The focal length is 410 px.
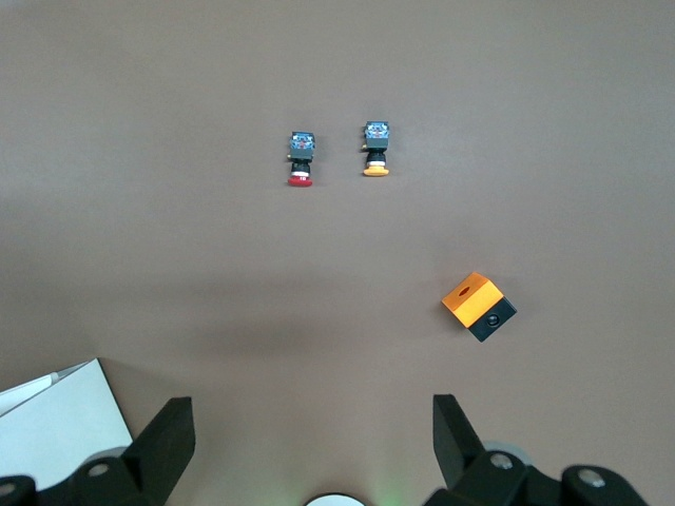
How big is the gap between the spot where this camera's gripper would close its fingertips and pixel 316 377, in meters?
0.546

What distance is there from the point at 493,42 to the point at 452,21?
0.069m

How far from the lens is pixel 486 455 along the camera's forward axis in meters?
0.106

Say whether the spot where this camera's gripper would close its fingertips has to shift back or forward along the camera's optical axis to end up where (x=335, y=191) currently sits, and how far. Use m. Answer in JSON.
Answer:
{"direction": "forward", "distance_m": 0.486}

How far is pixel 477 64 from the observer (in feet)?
2.039

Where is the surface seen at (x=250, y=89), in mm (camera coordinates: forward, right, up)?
(631, -139, 257)

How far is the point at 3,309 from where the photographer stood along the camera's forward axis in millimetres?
678

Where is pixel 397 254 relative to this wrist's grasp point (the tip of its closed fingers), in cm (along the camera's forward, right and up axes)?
(49.7, 10.3, 6.0)

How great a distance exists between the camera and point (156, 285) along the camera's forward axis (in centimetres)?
67.2

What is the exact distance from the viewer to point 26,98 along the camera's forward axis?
0.637m

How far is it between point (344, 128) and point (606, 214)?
1.447 ft

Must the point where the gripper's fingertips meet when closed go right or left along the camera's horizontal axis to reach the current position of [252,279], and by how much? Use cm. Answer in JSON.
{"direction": "left", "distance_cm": 13.2}

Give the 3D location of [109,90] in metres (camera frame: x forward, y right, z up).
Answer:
(0.634, -0.362, 0.258)

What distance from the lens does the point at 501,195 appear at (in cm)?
64.6

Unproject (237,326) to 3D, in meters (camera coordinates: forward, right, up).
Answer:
(0.679, -0.170, -0.119)

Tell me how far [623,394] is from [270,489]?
0.630 m

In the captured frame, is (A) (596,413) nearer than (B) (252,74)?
No

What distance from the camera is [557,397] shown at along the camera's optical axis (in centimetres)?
68.7

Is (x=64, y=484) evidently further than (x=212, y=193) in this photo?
No

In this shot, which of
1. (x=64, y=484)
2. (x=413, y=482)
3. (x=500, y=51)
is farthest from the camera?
(x=413, y=482)

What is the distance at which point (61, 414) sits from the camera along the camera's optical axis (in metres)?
0.571

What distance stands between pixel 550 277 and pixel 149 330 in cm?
66.8

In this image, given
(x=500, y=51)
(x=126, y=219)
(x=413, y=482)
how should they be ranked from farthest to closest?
(x=413, y=482)
(x=126, y=219)
(x=500, y=51)

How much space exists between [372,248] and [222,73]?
0.361 metres

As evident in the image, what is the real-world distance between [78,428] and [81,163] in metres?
0.406

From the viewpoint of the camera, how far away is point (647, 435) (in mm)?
693

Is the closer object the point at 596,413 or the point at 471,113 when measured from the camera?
the point at 471,113
